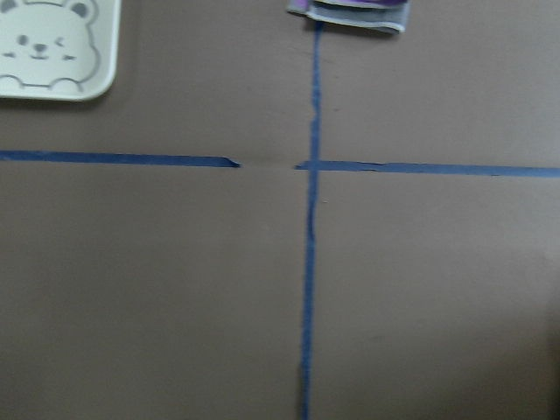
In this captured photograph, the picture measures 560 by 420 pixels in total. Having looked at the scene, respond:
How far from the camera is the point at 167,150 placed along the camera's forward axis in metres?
0.396

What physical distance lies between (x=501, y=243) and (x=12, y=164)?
49.1cm

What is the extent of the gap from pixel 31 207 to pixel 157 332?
0.169 metres

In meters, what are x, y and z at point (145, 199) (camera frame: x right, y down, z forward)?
(-0.131, -0.009, 0.392)

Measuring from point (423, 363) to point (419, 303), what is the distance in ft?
0.196

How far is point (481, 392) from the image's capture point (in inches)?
15.98

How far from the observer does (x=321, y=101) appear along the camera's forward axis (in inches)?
16.19

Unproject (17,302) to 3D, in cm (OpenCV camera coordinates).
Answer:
(-24.7, 8.8, 37.8)

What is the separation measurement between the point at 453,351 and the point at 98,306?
0.351 metres

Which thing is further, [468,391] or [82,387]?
[468,391]

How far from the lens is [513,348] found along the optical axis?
16.18 inches

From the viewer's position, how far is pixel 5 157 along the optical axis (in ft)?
1.260

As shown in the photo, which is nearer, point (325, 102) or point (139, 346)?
point (139, 346)

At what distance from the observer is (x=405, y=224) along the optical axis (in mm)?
410

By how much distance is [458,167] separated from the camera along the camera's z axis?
418mm

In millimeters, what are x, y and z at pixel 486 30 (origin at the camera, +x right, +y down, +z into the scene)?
(218, -190, 430)

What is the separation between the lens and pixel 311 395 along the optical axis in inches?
15.46

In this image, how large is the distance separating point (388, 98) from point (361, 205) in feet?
0.374

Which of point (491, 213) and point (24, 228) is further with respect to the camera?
point (491, 213)

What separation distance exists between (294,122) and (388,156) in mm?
102

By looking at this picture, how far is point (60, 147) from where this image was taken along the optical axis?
388mm
